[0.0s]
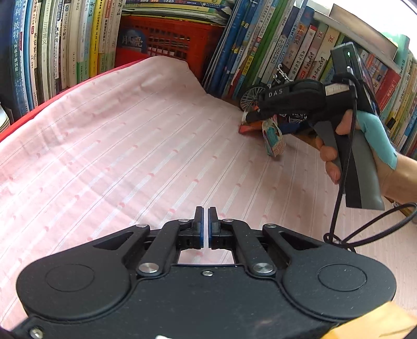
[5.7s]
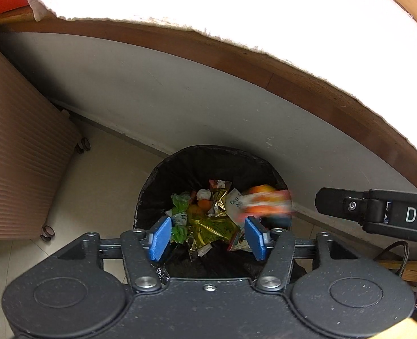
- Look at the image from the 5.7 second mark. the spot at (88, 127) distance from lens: 30.4 inches.
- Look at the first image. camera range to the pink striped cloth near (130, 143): 9.1 inches.
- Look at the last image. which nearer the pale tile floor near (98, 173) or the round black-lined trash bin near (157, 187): The round black-lined trash bin.
